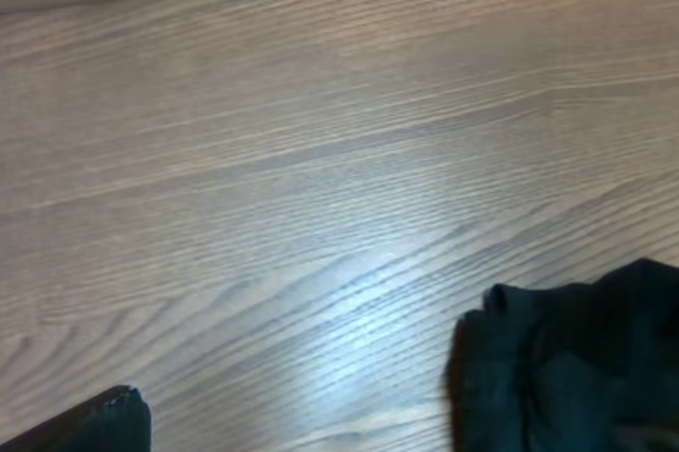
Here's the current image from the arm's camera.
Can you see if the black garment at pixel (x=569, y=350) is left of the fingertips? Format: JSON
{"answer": false}

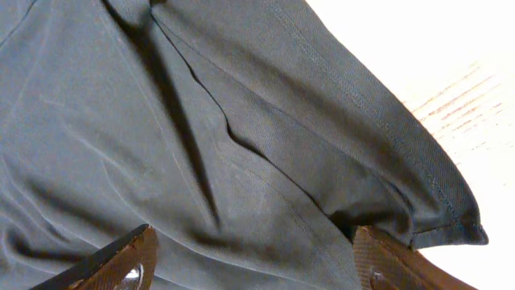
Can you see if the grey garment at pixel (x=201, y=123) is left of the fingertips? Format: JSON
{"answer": true}

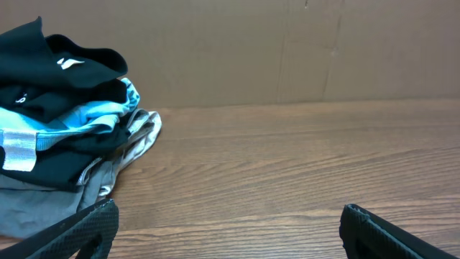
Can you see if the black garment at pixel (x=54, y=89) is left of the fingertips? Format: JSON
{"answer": true}

